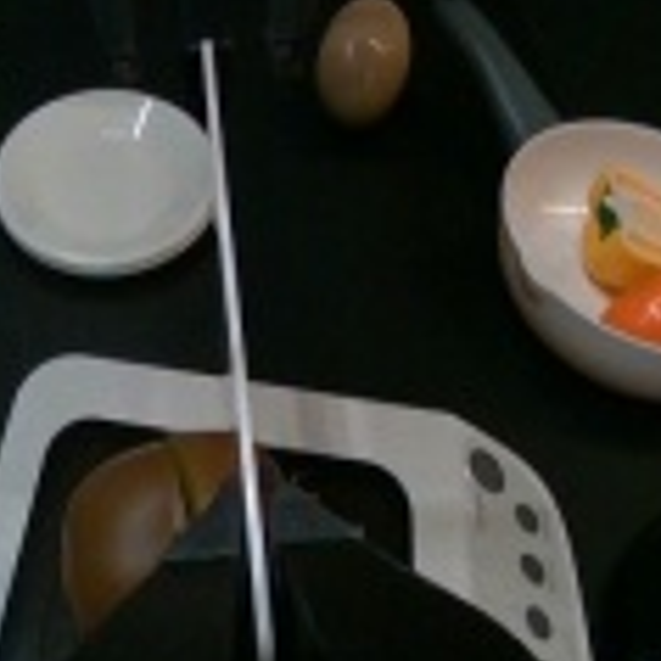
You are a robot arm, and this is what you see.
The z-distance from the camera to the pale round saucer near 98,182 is 0.393 meters.
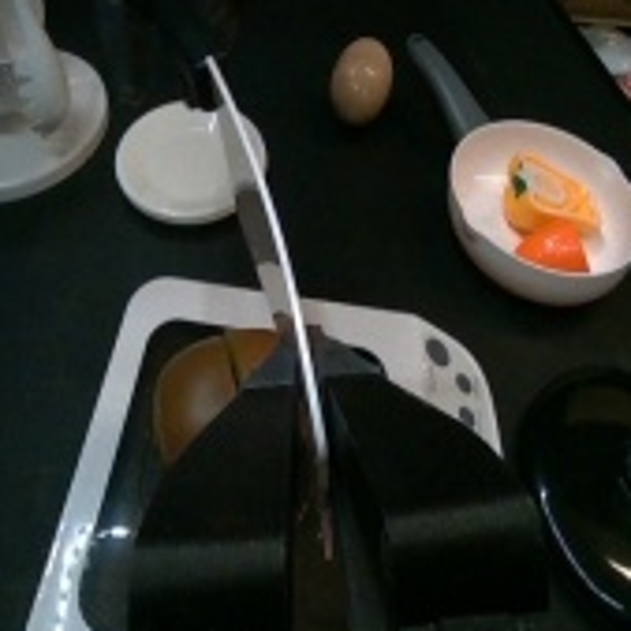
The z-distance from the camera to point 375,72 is 0.417 meters.
